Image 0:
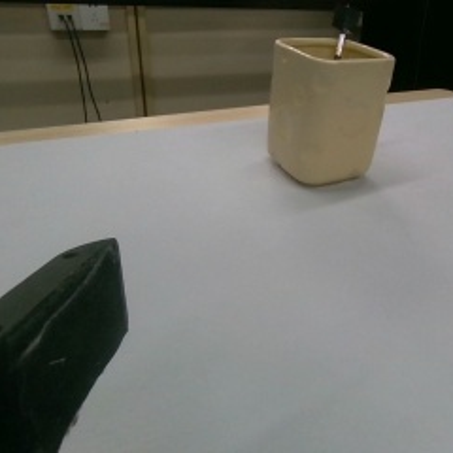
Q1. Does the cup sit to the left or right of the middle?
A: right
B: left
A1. A: right

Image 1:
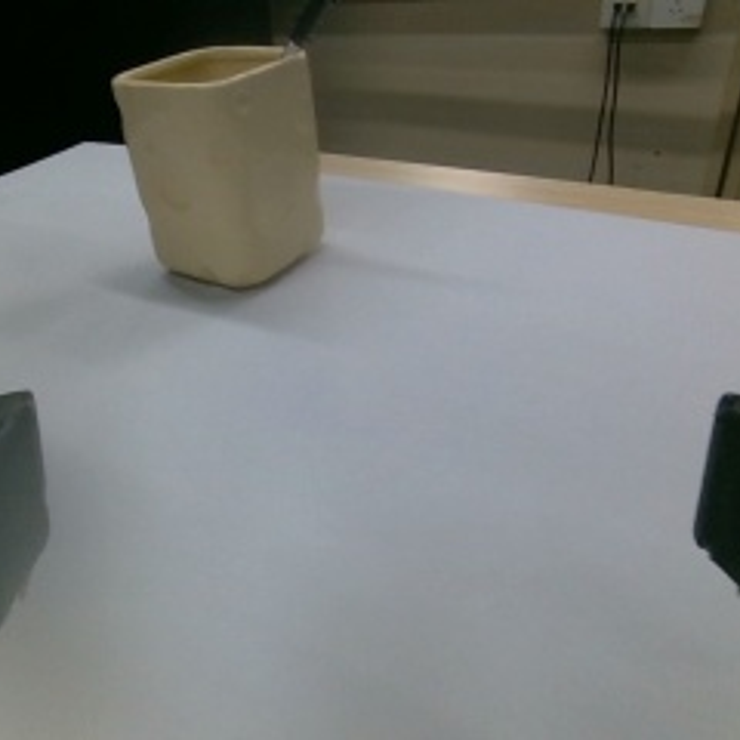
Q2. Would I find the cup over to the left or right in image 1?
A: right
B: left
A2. B: left

